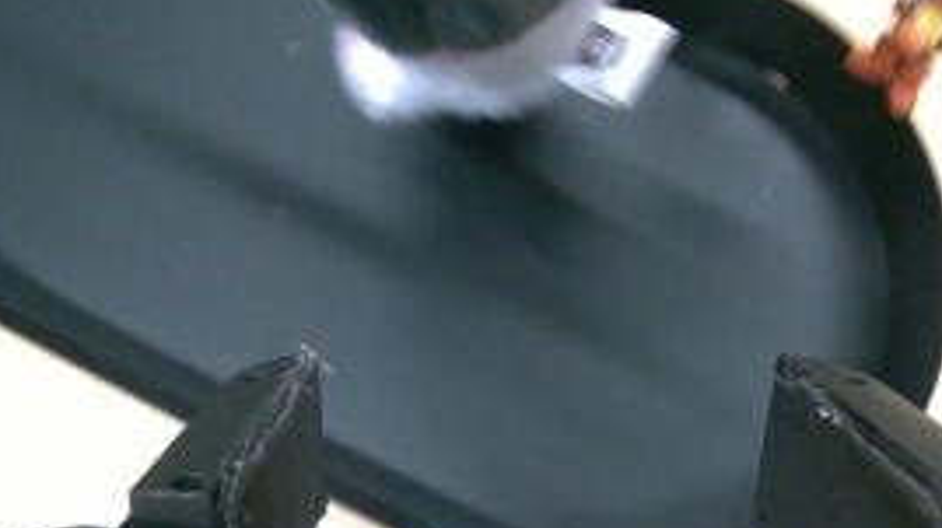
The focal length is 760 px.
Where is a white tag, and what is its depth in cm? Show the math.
Location: (628, 40)
Opposite edges: (591, 96), (645, 14)
Apparent span = √((645 - 591)² + (96 - 14)²) = 98 px
True span ≈ 2.6 cm
Distance from the camera = focal length × true span / apparent span = 760 × 2.6 / 98 = 20.2 cm
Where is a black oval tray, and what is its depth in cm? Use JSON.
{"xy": [551, 277], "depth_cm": 20.3}
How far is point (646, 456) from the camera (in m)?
0.20
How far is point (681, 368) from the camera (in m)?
0.20
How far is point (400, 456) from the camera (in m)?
0.20
